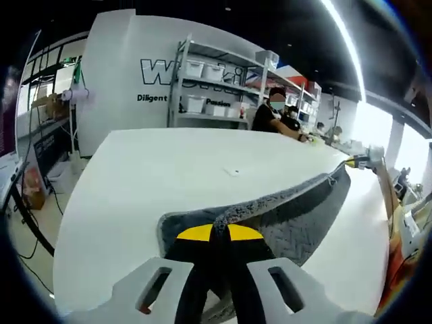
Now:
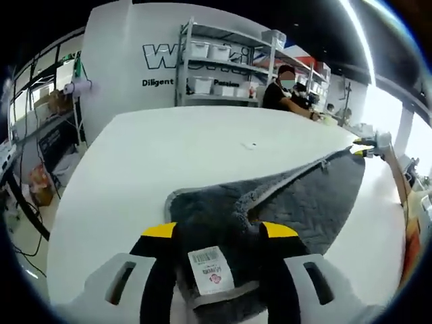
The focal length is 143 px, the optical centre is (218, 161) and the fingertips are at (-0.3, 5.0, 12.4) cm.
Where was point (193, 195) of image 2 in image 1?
[180, 217]
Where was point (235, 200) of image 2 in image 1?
[214, 220]
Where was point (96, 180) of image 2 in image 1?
[97, 197]
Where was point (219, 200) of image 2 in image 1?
[202, 222]
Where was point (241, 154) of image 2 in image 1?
[225, 180]
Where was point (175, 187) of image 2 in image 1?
[165, 211]
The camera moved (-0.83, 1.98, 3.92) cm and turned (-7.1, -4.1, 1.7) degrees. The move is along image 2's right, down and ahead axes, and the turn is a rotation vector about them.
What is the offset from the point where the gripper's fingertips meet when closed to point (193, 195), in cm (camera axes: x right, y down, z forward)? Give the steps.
Same point in image 1: (180, 217)
Lens distortion: small
With the camera's turn undone = (180, 217) rotated by (7.1, 4.1, -1.7) degrees = (193, 198)
Disparity in y = 198 − 195 = 3 px, too small to triangulate
Depth ≈ 21.3 cm
Right of the camera ≈ -3.9 cm
Down from the camera ≈ 5.1 cm
Offset = (right, down, depth) − fingertips = (-3.9, 5.1, 21.3) − (-0.3, 5.0, 12.4) = (-3.6, 0.1, 8.9) cm
Between the fingers? no
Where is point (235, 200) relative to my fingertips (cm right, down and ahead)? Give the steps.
Same point in image 1: (214, 220)
Lens distortion: small
With the camera's turn undone = (214, 220) rotated by (7.1, 4.1, -1.7) degrees = (226, 200)
Disparity in x = 226 − 235 = -9 px, too small to triangulate
Depth ≈ 21.1 cm
Right of the camera = (x − centre x) × depth / focal length = (235 − 218) × 21.1 / 143 = 2.5 cm
Down from the camera = (y − centre y) × depth / focal length = (200 − 161) × 21.1 / 143 = 5.8 cm
Offset = (right, down, depth) − fingertips = (2.5, 5.8, 21.1) − (-0.3, 5.0, 12.4) = (2.8, 0.8, 8.7) cm
Between the fingers? no
